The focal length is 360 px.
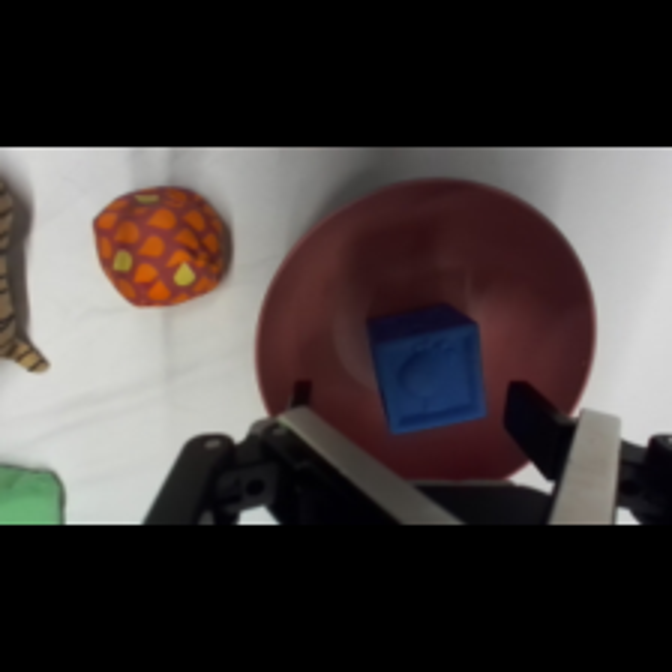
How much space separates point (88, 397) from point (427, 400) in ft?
0.755

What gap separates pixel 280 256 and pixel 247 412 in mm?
113

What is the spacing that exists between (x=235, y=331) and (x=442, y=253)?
0.470 feet

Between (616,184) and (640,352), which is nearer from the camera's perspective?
(616,184)

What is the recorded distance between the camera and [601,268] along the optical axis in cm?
23.7

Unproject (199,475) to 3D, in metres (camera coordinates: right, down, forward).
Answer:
(-0.034, 0.033, 0.089)

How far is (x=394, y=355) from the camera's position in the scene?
19.7 cm

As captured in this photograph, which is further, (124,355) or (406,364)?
(124,355)

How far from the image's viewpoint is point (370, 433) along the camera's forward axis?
24.3 centimetres

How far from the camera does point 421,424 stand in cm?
20.7

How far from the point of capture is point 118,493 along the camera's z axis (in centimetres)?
27.5

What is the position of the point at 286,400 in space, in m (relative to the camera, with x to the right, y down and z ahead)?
(-0.029, 0.034, 0.207)

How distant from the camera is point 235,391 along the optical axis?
25.5cm

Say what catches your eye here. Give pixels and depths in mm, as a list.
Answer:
- pink bowl (517, 247): 198 mm
- blue cube (427, 367): 199 mm
- red-orange patterned ball (160, 244): 175 mm

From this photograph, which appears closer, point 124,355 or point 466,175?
point 466,175

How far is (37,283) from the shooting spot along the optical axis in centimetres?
23.2

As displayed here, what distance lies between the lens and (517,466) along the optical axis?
0.208m

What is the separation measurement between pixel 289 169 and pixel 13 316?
0.194 m
